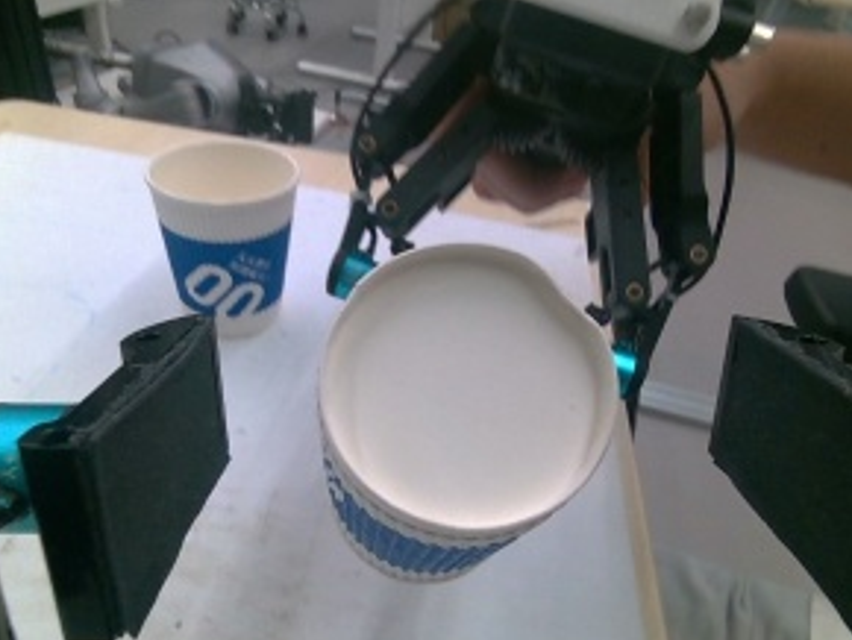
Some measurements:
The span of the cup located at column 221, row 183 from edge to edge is 0.06 metres.
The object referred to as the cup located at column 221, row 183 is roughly 0.11 metres long.
